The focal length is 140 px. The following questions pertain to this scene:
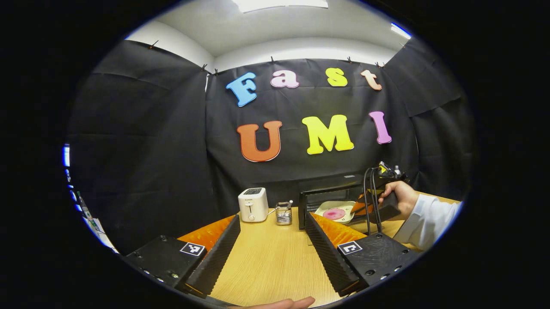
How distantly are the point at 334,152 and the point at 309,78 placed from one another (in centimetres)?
70.5

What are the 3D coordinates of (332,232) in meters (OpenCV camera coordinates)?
(0.051, 0.074, 0.094)

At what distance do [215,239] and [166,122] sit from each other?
830mm

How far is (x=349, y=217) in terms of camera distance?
413 millimetres

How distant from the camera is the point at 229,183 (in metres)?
0.927

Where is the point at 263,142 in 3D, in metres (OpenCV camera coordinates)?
(-0.062, -0.111, 0.898)

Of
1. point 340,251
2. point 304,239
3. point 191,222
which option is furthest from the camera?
point 191,222

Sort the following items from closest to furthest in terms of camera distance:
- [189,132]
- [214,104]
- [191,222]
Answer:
[191,222]
[189,132]
[214,104]

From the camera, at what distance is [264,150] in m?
0.892

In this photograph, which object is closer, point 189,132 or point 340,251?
point 340,251

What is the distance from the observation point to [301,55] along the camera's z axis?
100.5cm

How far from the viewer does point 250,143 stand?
907mm

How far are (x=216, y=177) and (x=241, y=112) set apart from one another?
1.903 ft

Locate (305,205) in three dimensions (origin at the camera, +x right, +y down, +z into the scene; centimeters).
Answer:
(11.5, 19.5, 45.0)

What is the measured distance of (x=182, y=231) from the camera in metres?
0.557

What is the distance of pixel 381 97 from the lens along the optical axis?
2.609ft

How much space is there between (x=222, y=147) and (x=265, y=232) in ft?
2.302

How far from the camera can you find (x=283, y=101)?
91.7cm

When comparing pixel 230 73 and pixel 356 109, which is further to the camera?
pixel 230 73

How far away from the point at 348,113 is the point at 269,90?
62.4 centimetres

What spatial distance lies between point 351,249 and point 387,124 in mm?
1166

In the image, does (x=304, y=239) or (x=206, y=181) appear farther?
(x=206, y=181)

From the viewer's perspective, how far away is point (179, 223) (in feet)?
1.838
